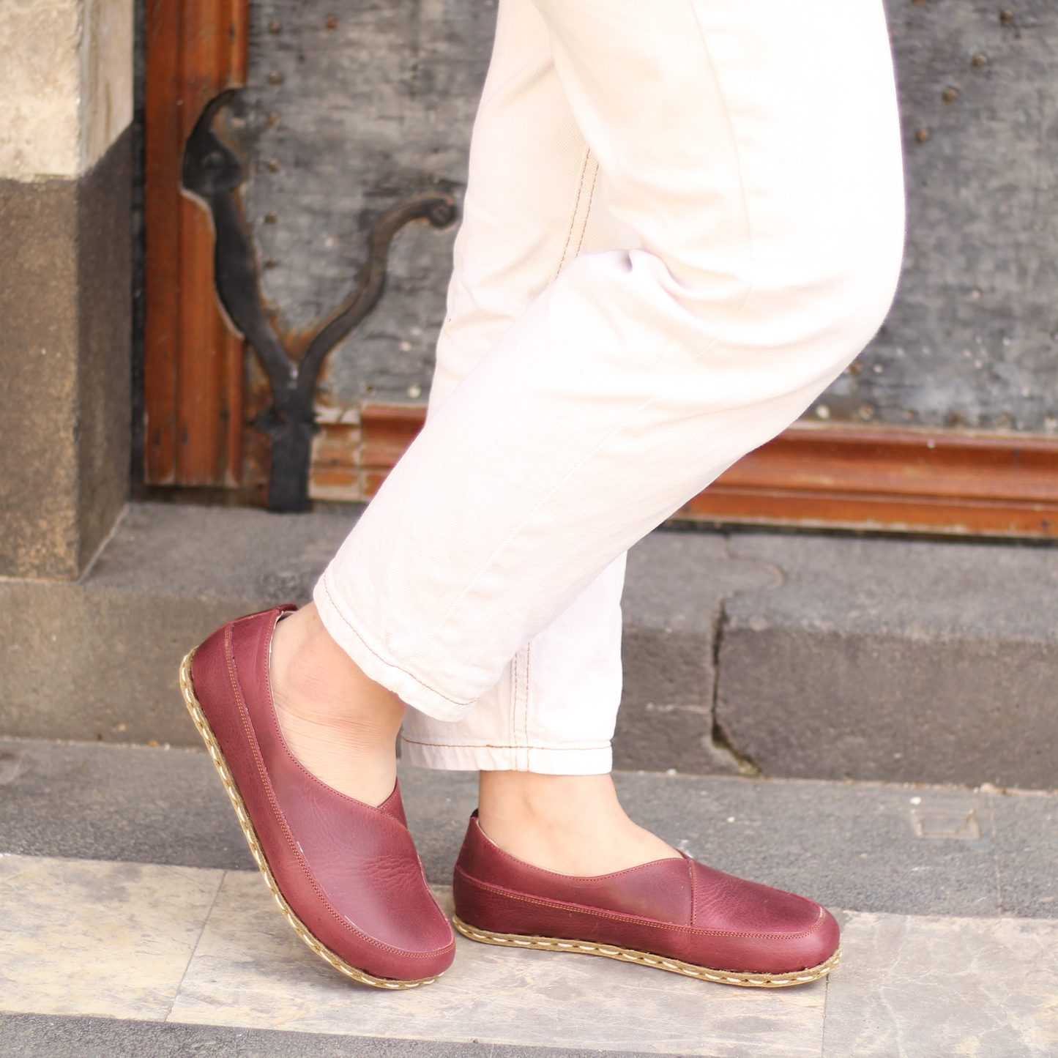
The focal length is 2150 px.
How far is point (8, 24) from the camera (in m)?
1.494
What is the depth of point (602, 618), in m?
1.334
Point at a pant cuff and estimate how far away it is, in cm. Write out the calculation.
Position in the image: (509, 758)
Opposite edges: (401, 755), (613, 761)
Span in the image = sqrt((613 - 401)**2 + (761 - 755)**2) = 212 px
Physical span ~ 13.2 cm
Distance from the camera = focal length * physical span / span in the image = 2150 * 13.2 / 212 = 133.9 cm
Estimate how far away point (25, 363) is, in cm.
155.1
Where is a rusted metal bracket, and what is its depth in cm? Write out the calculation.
Position in the image: (247, 302)
Opposite edges: (235, 89), (308, 508)
Span in the image = sqrt((308 - 235)**2 + (508 - 89)**2) = 425 px
Physical span ~ 34.7 cm
Distance from the camera = focal length * physical span / span in the image = 2150 * 34.7 / 425 = 175.5 cm
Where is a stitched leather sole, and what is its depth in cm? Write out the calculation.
Position in the image: (646, 957)
Opposite edges: (452, 922), (823, 976)
Span in the image = sqrt((823 - 452)**2 + (976 - 922)**2) = 375 px
Physical span ~ 23.3 cm
Distance from the camera = focal length * physical span / span in the image = 2150 * 23.3 / 375 = 133.6 cm
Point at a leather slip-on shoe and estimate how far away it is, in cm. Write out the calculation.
Position in the image: (646, 917)
Opposite edges: (453, 888), (840, 948)
Span in the image = sqrt((840 - 453)**2 + (948 - 888)**2) = 392 px
Physical span ~ 24.3 cm
Distance from the camera = focal length * physical span / span in the image = 2150 * 24.3 / 392 = 133.3 cm
